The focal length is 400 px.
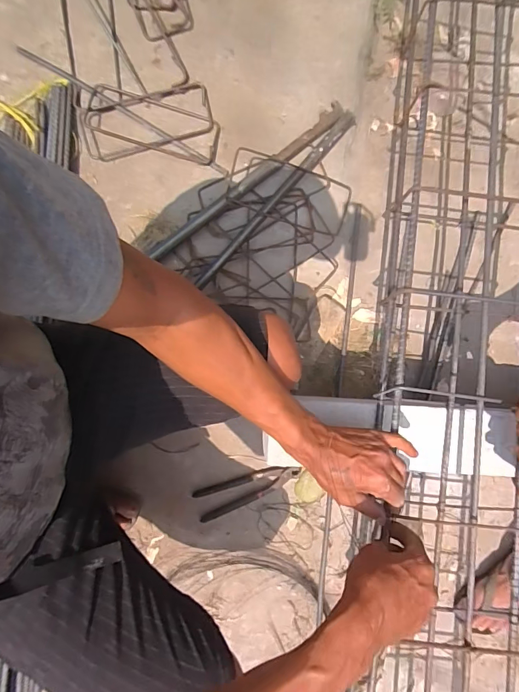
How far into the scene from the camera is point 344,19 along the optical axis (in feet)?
2.323

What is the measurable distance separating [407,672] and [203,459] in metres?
0.555

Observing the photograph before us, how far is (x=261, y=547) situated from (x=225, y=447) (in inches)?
8.14

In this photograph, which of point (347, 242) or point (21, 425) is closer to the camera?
point (21, 425)

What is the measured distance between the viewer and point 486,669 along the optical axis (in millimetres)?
743

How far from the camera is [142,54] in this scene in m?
0.704

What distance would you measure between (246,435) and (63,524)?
0.387 meters

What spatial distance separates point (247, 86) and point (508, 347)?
28.21 inches

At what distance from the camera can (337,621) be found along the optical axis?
339mm

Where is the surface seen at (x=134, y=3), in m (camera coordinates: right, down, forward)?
(-0.216, -0.590, 0.683)

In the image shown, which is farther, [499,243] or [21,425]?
[499,243]

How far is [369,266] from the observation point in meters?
0.806

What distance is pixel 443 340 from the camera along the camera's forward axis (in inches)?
31.07

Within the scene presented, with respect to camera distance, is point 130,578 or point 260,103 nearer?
point 130,578

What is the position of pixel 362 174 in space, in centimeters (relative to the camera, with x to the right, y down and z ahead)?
(20.4, -34.0, 78.7)

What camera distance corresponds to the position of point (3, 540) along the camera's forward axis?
32.5 cm

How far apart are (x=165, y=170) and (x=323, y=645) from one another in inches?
29.68

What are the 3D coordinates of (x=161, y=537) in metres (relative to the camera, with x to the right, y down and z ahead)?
(-0.191, 0.374, 0.773)

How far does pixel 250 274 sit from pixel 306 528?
1.688ft

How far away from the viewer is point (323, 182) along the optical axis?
0.741 metres

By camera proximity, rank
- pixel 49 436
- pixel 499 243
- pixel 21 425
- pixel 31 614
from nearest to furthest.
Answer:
pixel 21 425 → pixel 49 436 → pixel 31 614 → pixel 499 243

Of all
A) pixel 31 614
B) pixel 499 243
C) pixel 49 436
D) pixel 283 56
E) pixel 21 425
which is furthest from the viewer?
pixel 499 243

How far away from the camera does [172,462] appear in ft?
2.584
